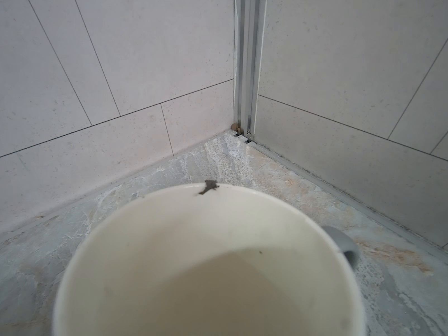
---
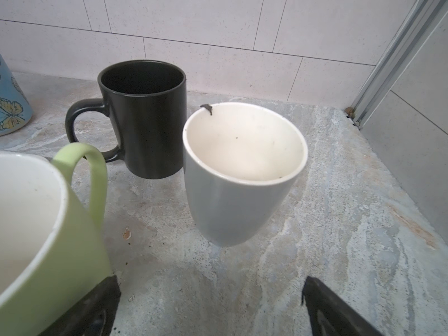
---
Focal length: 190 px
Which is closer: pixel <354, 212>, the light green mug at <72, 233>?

light green mug at <72, 233>

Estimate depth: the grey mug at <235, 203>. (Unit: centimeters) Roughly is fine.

11

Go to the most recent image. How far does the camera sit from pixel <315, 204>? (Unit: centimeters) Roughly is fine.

23

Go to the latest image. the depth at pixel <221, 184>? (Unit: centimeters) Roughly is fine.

10

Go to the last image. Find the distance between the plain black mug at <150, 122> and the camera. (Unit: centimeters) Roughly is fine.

17

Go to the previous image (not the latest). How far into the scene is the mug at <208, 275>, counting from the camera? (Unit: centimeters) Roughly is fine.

10

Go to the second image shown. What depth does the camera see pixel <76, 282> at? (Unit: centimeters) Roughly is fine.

8

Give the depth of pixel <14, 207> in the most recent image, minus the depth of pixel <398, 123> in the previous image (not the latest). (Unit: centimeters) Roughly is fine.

-13

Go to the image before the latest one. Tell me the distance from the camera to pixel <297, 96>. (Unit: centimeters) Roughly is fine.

30

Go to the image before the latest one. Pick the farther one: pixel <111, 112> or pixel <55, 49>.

pixel <111, 112>

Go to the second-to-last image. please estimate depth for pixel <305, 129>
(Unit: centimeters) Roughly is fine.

31

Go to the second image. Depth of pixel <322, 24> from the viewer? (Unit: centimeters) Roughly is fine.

36

